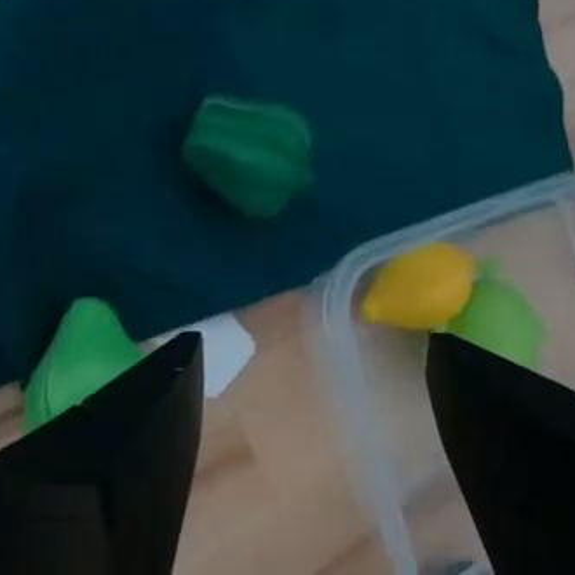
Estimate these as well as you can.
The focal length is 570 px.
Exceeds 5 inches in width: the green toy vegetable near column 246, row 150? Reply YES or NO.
NO
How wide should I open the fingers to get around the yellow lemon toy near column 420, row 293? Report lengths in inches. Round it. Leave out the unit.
2
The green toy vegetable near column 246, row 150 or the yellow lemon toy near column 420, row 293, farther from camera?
yellow lemon toy
